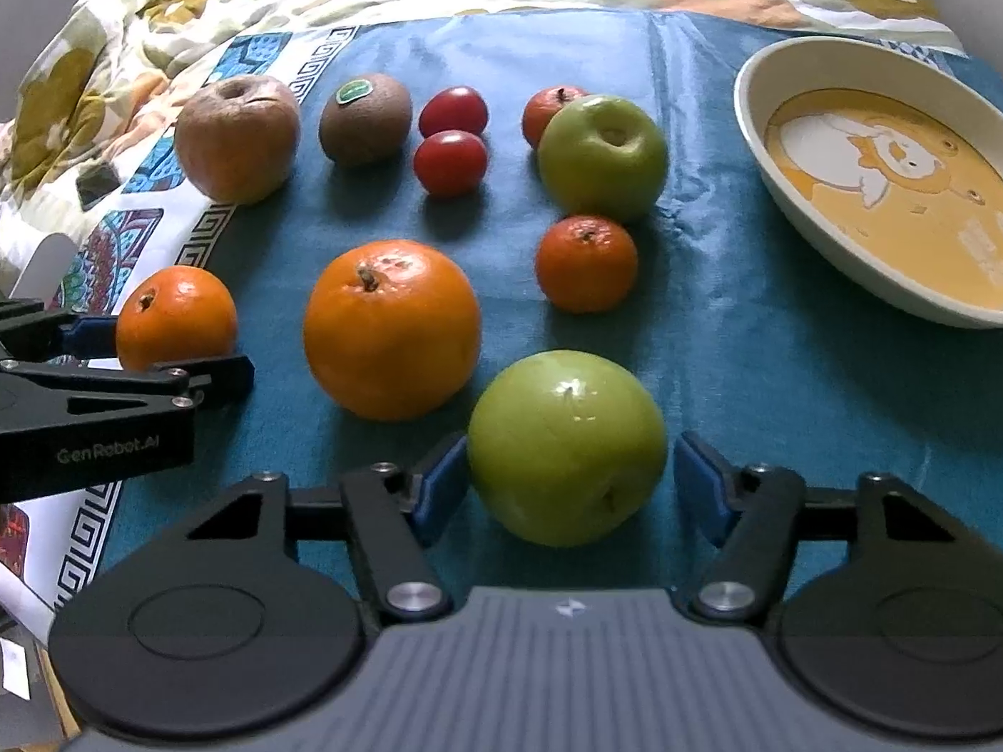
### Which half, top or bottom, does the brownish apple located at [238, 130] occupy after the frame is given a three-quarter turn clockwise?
bottom

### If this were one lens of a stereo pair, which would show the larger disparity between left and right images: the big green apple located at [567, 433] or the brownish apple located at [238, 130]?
the big green apple

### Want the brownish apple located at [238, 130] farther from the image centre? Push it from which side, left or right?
right

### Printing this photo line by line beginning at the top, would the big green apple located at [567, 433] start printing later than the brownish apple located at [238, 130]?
yes

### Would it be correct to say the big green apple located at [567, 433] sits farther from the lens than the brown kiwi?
no

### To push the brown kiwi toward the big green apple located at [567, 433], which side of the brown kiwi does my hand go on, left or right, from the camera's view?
left

